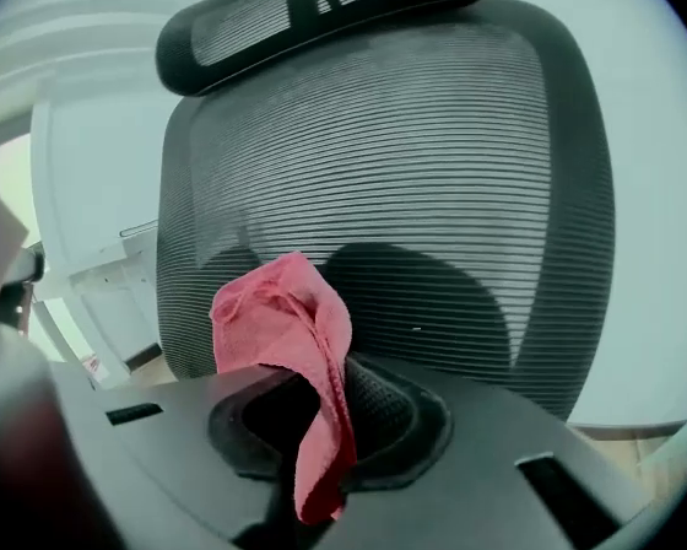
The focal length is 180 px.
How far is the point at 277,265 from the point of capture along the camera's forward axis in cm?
10.6

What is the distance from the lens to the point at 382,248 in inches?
4.47

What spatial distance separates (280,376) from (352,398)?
0.043 metres

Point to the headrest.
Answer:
(326, 0)

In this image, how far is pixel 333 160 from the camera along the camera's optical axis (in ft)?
0.387

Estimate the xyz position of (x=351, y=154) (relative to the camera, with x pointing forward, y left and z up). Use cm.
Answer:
(11.3, -0.6, 8.4)

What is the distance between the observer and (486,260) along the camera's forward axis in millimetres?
94

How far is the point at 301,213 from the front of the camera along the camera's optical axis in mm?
130

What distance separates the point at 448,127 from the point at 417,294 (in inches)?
4.36

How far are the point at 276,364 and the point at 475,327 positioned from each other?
0.114 meters

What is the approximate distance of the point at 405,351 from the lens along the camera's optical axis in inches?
4.49

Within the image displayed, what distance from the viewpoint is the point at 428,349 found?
0.358 feet

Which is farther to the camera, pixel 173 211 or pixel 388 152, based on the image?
pixel 173 211

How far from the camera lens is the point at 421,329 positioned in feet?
0.360

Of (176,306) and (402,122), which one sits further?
(176,306)

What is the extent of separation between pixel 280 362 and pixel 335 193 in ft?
0.359

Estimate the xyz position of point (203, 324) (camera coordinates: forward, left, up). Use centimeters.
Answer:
(17.2, 15.4, -5.7)
